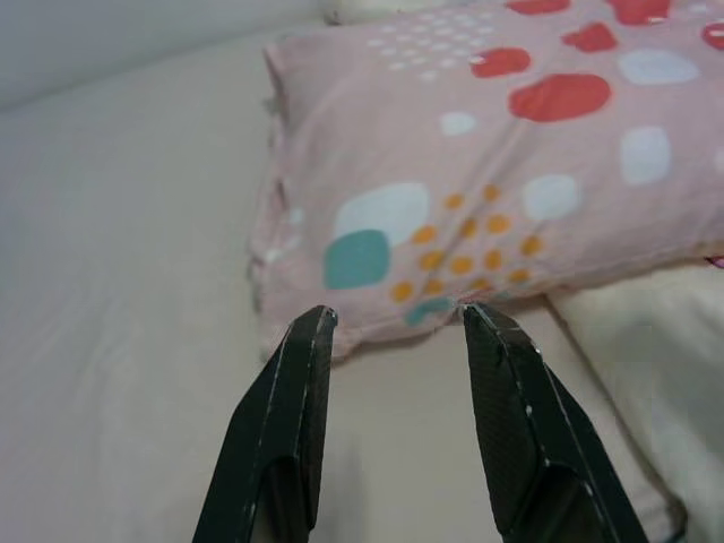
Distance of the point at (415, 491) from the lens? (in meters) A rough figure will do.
0.33 m.
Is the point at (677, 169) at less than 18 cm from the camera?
No.
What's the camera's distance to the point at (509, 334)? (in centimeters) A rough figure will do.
9 cm.
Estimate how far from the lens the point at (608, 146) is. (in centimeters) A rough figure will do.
33 cm.
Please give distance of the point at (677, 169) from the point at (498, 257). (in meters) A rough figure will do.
0.14 m.
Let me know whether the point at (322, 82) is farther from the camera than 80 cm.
No.
